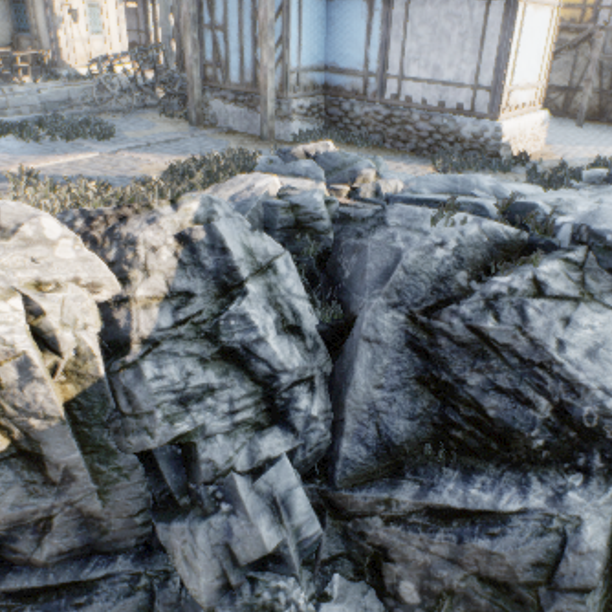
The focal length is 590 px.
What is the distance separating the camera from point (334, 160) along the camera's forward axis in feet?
37.7

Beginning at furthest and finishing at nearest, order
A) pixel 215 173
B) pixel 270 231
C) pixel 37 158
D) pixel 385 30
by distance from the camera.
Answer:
pixel 385 30 > pixel 37 158 > pixel 215 173 > pixel 270 231

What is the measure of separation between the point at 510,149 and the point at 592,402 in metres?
7.47

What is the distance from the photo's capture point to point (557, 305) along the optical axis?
28.7ft

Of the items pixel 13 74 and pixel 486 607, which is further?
pixel 13 74

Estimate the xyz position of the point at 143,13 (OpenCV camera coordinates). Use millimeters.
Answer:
(-7464, -13576, 28398)

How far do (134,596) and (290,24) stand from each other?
12.5m

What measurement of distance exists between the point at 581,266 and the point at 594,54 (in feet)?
42.9

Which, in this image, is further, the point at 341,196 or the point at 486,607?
the point at 341,196

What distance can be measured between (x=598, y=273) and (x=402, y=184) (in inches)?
150

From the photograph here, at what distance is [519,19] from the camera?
1270 centimetres

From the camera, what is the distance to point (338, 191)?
10.8 metres

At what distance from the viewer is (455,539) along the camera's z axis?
27.5ft

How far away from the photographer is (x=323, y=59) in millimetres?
15682

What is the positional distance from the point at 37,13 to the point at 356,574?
78.7ft

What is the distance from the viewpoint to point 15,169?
11.6m

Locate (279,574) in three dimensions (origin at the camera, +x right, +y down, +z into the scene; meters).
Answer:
(-0.37, 3.93, 8.44)

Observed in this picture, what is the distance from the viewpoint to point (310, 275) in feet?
33.2

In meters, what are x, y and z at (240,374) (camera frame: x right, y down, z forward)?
(-0.90, 0.98, 8.32)

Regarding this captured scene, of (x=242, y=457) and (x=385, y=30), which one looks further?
(x=385, y=30)

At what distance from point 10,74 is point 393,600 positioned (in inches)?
873

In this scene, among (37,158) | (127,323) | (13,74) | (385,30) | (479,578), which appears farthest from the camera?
(13,74)

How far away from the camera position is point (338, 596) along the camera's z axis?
29.1ft
